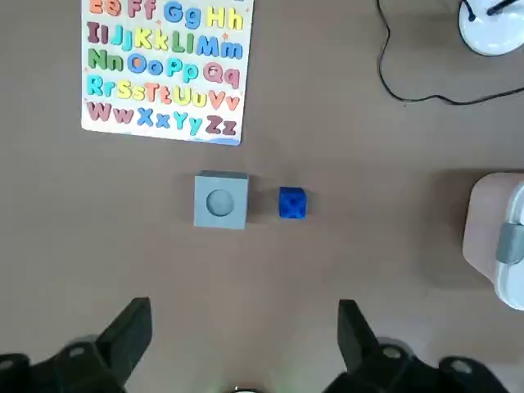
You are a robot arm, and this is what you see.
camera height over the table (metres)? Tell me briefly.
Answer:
The lens's height over the table is 0.617m.
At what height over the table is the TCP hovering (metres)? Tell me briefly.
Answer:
To bring its tips level with the table, the hand must descend 0.475m.
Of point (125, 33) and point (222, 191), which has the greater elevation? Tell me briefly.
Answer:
Of point (125, 33) and point (222, 191), point (222, 191) is higher.
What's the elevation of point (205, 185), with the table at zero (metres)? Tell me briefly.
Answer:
Measured up from the table, point (205, 185) is at 0.078m.
